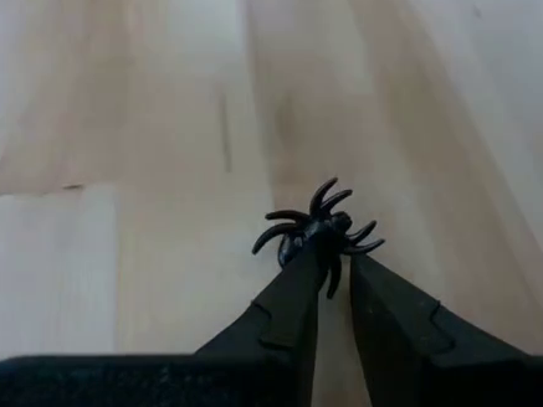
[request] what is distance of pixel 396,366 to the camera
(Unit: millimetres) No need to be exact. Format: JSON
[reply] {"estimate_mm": 70}
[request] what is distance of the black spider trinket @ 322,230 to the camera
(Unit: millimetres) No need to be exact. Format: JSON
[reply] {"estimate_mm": 109}
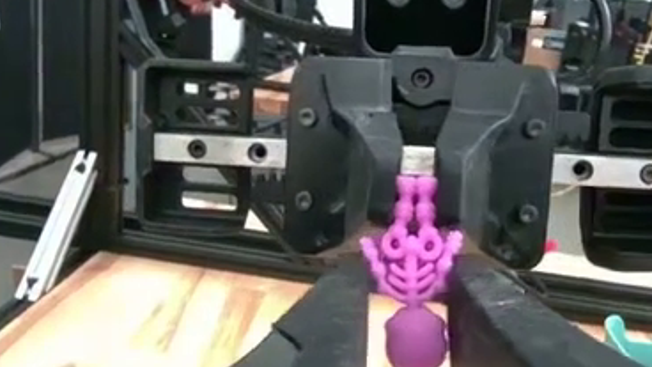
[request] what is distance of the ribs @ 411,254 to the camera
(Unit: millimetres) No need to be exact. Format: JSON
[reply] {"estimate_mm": 105}
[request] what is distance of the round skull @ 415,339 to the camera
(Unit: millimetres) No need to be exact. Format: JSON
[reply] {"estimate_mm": 100}
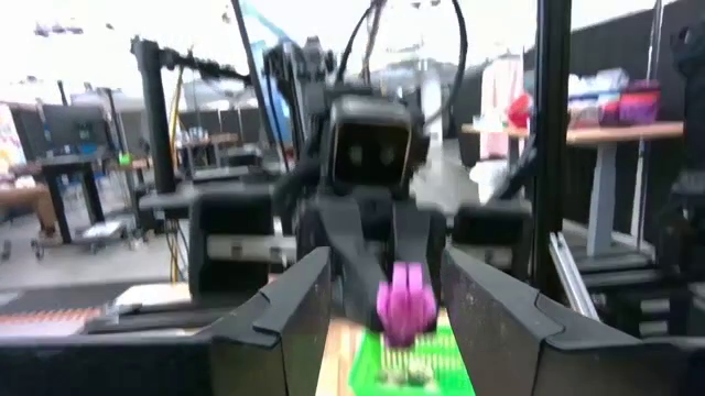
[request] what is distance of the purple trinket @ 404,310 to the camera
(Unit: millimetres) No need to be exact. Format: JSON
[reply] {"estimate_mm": 120}
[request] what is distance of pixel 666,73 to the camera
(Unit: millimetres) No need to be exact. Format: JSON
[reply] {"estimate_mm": 1815}
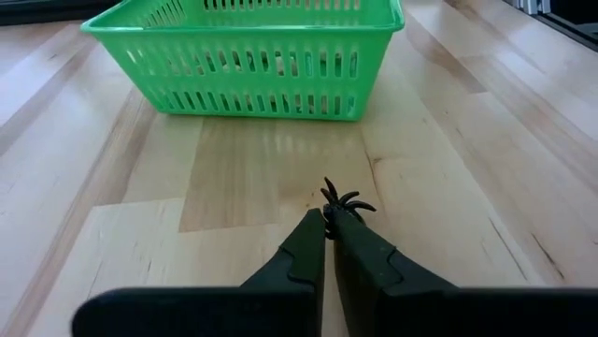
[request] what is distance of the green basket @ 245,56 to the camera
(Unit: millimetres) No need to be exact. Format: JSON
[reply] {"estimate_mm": 144}
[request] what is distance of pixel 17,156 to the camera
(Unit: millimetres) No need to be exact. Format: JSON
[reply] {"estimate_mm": 168}
